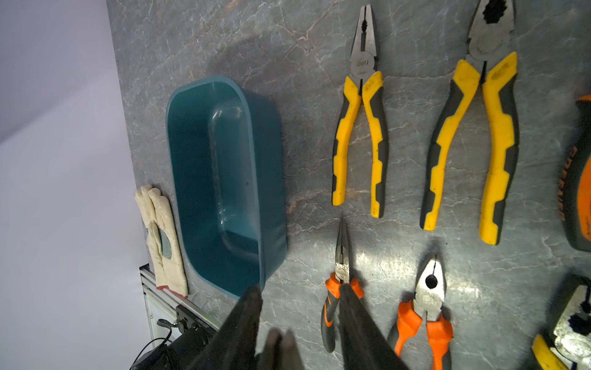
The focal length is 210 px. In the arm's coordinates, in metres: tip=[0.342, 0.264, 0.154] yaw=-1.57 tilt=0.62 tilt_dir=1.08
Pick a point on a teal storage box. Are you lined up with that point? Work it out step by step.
Teal storage box: pixel (222, 121)
Where the gripper would land if lowered straight down: (369, 214)
Error right in the picture ~ -0.220 m
Error up in the picture ~ 0.091 m
Picture right, in the arm's axes = (cos(yaw), sin(yaw)) = (cos(-1.57), sin(-1.57)) = (0.001, -1.000)
Picture up, in the arm's axes = (-sin(yaw), cos(yaw)) = (1.000, 0.001)
Move = error right * picture right + error up * picture up = -0.220 * (0.001, -1.000) + 0.091 * (1.000, 0.001) = (0.091, 0.220) m
Goal = tip + move = (0.342, 0.264) + (0.091, 0.220) = (0.433, 0.484) m
Distance to move = sqrt(0.091**2 + 0.220**2) = 0.238 m
Lined up (within 0.02 m)? 0.238 >= 0.02, so no
